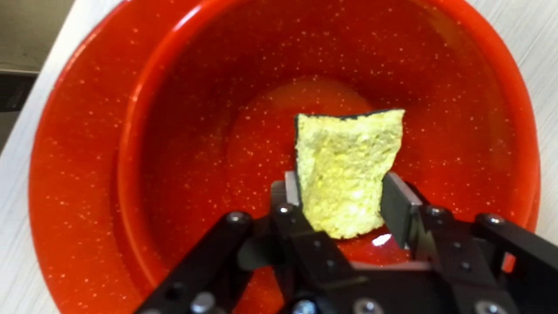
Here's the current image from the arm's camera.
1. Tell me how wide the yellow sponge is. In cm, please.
5 centimetres
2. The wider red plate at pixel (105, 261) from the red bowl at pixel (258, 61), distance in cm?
12 centimetres
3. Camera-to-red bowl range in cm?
16 centimetres
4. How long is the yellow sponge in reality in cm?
6 centimetres
